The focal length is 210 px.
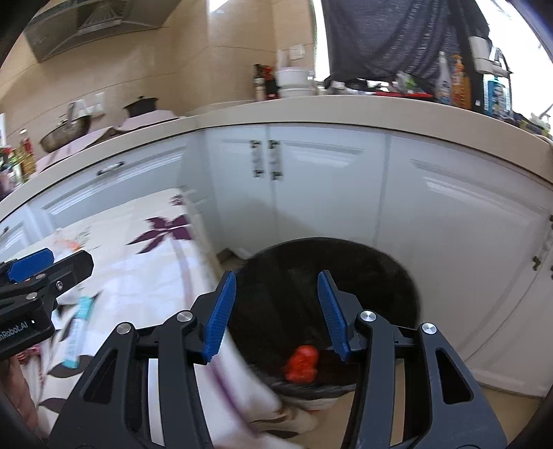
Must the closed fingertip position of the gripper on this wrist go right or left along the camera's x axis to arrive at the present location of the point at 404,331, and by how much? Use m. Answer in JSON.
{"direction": "right", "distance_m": 0.053}

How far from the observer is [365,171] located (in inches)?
16.76

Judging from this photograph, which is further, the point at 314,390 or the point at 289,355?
the point at 289,355

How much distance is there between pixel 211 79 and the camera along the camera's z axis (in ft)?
2.626

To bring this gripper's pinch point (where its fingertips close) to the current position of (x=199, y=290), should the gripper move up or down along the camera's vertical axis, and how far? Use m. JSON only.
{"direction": "down", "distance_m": 0.030}

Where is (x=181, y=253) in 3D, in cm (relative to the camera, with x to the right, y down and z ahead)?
(-12.1, 3.8, 24.6)

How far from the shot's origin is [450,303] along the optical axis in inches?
14.09

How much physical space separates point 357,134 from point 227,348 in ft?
1.423

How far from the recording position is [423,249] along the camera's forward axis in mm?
387

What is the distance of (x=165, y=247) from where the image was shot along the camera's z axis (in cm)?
25.9

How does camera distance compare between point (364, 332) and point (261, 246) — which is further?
point (261, 246)

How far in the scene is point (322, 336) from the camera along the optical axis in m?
0.353

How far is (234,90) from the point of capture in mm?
902

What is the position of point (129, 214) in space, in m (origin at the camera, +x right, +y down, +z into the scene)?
(-0.314, -0.018, 0.374)

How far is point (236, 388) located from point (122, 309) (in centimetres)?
14.5

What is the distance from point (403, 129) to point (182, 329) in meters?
0.406

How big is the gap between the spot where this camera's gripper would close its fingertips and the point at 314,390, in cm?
12.5

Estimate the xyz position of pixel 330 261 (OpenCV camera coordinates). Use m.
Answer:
(0.096, 0.070, 0.376)

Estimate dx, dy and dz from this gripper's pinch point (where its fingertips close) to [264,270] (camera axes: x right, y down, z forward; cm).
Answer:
(-2.3, 4.3, 22.2)

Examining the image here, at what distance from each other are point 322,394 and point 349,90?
105.9 centimetres

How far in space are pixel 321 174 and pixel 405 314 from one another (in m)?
0.377

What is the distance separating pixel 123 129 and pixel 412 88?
1.152 m

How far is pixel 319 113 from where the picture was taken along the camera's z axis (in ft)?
1.348

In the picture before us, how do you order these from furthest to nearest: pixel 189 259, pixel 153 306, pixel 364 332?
1. pixel 189 259
2. pixel 153 306
3. pixel 364 332

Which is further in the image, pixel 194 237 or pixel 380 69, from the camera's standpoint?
pixel 380 69

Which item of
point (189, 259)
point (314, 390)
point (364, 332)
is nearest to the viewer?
point (364, 332)

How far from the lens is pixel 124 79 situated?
0.806 m
